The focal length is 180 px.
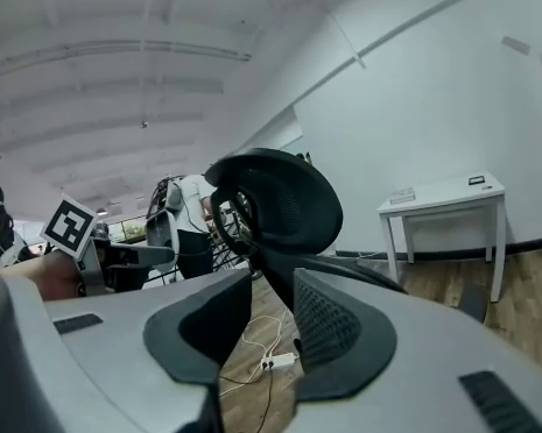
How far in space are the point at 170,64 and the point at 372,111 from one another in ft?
10.573

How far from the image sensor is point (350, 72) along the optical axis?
133.4cm

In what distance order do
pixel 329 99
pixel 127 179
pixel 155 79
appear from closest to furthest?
pixel 329 99, pixel 155 79, pixel 127 179

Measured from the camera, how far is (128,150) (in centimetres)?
420.2

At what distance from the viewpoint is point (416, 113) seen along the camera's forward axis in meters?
1.077

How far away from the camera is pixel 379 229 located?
1.766 metres

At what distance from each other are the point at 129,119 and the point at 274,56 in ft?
11.720

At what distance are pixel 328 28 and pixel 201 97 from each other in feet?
10.460

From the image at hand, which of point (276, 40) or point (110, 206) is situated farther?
point (110, 206)

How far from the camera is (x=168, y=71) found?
7.238ft

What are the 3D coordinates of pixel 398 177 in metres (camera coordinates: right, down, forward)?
(1.210, -0.328, 1.429)

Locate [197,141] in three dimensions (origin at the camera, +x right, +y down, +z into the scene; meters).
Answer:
(-2.436, -2.395, 5.156)

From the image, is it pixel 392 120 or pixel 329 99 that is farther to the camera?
pixel 329 99

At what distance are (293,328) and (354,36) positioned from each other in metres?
2.766

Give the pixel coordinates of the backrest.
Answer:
(276, 191)

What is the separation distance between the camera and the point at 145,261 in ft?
0.705

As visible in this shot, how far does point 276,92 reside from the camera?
2.122 m

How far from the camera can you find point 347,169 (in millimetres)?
1818
